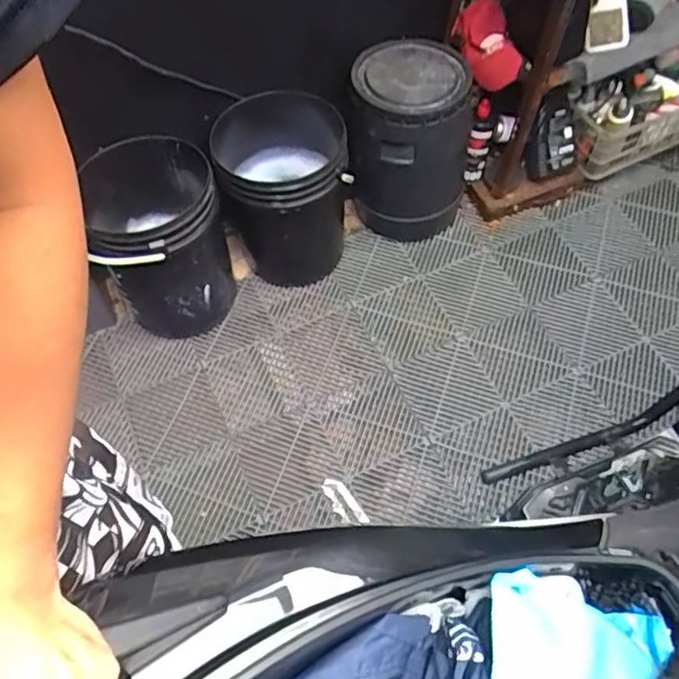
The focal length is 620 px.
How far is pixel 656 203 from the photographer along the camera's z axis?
1.660 m

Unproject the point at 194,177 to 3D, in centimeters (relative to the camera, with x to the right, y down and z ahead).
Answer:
(-33.4, -37.1, 141.3)

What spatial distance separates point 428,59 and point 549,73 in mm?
254

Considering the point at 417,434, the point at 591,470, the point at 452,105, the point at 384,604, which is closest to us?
the point at 384,604

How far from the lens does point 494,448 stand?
1.380m

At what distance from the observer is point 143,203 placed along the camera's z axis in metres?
1.460

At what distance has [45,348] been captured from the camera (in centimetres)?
32.0

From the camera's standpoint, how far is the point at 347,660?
0.506 m

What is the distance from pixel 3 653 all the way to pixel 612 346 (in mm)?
1423

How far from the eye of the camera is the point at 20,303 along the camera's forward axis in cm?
30.5

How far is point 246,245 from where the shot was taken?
152.8cm

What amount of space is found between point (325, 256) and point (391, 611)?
1134 mm

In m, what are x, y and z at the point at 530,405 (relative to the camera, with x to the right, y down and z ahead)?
(0.440, 0.153, 1.427)

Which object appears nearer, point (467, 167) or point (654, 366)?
point (654, 366)

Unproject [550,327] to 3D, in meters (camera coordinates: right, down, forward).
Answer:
(0.519, -0.030, 1.519)

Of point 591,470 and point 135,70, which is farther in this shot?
point 135,70

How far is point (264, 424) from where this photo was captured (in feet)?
4.672

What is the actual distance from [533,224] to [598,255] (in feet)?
0.617

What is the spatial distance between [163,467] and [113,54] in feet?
2.913

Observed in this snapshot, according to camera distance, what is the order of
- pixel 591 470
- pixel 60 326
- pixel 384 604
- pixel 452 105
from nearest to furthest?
pixel 60 326, pixel 384 604, pixel 591 470, pixel 452 105

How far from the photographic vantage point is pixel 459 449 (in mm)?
1372

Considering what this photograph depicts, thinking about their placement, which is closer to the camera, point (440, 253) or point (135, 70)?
point (135, 70)

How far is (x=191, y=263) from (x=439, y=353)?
0.623 meters
